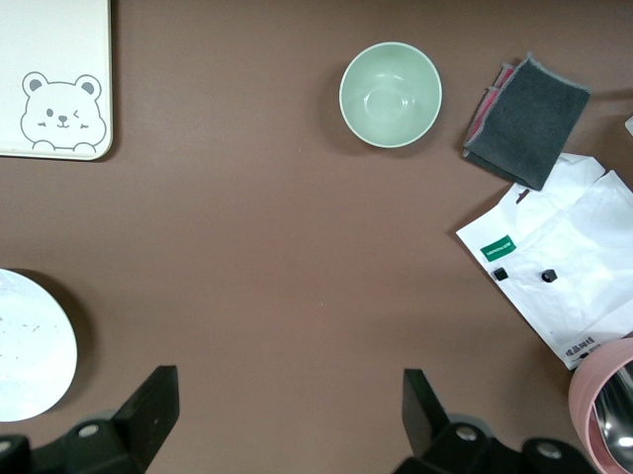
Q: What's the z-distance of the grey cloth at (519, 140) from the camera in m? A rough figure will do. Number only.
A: 0.49
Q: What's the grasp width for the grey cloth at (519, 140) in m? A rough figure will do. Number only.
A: 0.11
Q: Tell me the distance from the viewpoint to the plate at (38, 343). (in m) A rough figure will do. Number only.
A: 0.55
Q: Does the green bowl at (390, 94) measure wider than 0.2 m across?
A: No
